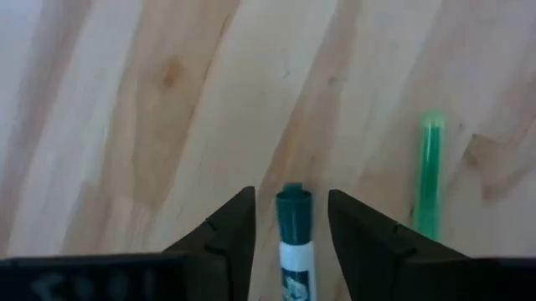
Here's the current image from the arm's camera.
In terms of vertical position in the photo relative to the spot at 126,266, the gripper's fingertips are further up.
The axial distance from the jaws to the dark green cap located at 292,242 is 5mm.
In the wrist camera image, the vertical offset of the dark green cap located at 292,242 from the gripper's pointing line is 25mm down.
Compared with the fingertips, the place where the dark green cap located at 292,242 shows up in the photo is lower.
